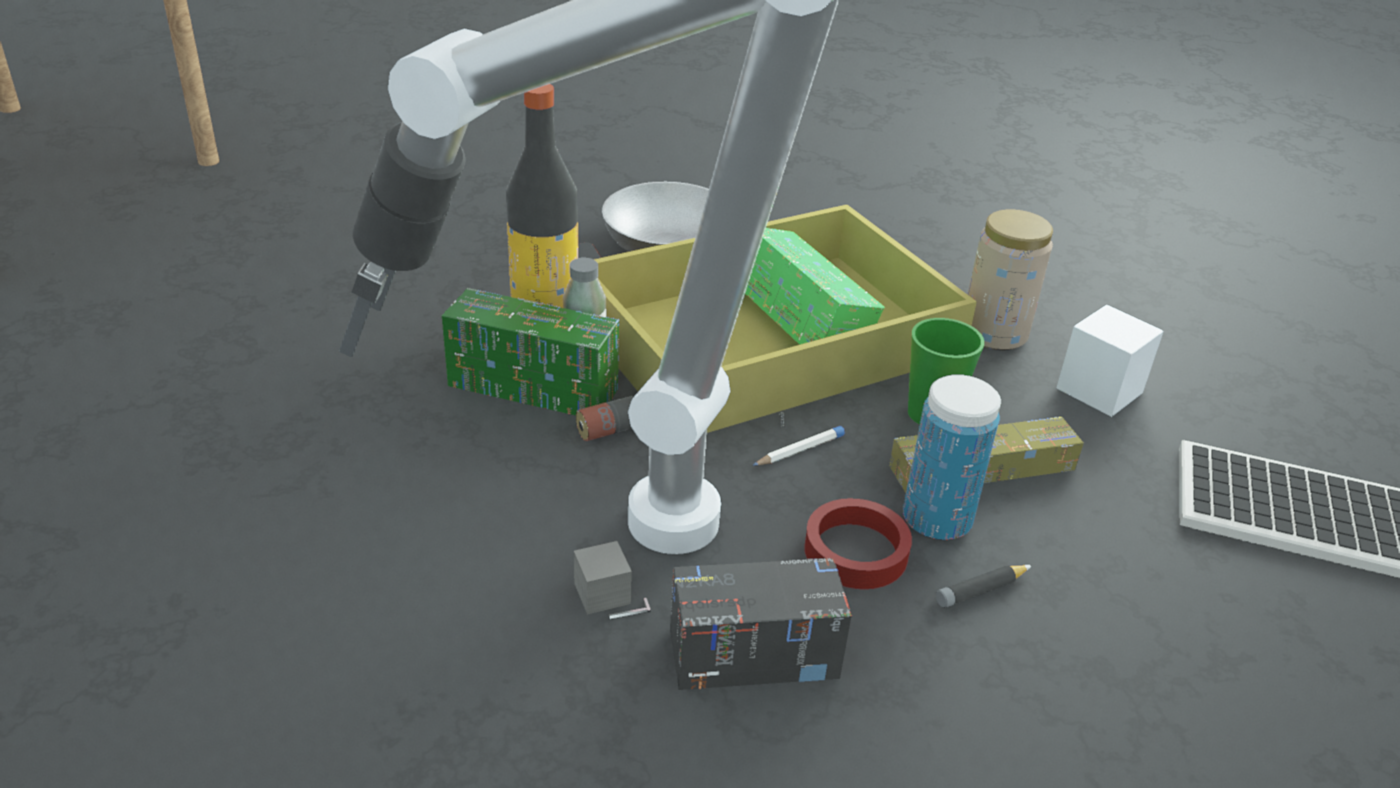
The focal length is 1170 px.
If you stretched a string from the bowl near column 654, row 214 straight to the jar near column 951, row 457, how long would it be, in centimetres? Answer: 68 cm
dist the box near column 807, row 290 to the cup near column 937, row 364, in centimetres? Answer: 19 cm
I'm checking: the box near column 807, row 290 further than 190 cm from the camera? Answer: No
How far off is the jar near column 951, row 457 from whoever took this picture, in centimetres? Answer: 106 cm
